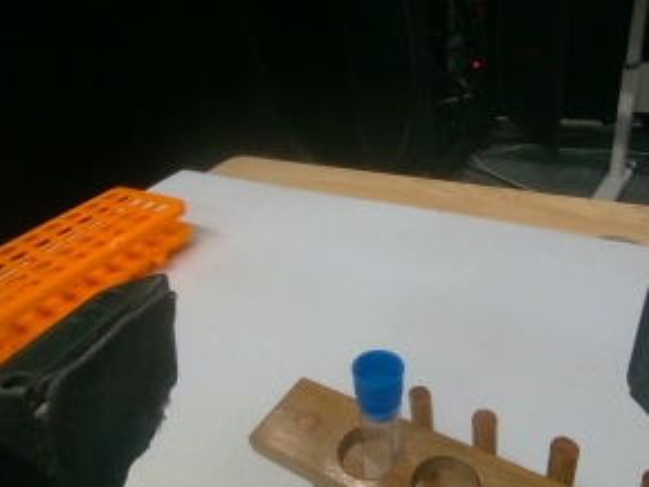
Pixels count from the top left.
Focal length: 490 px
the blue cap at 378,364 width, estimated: 0.014 meters
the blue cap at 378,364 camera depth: 0.153 meters
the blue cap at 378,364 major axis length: 0.022 meters
